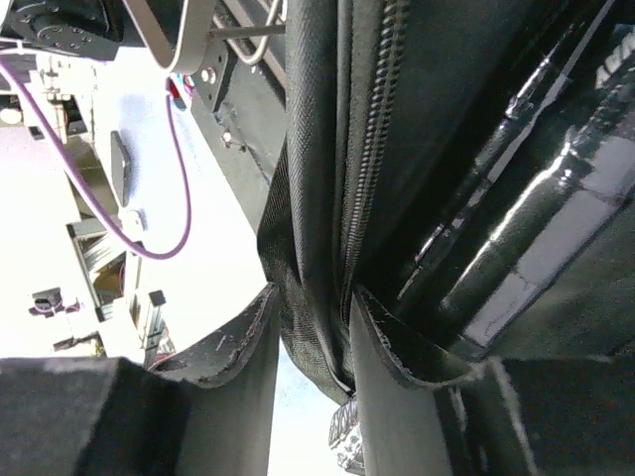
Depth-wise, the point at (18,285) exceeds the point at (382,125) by 1.714 metres.
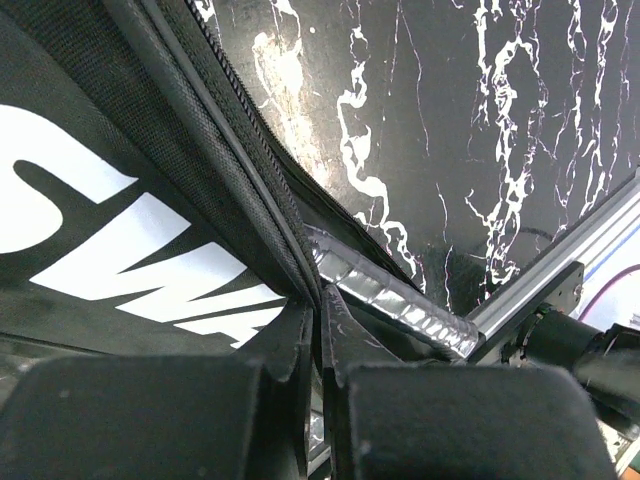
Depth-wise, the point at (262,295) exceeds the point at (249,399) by 0.160 metres.
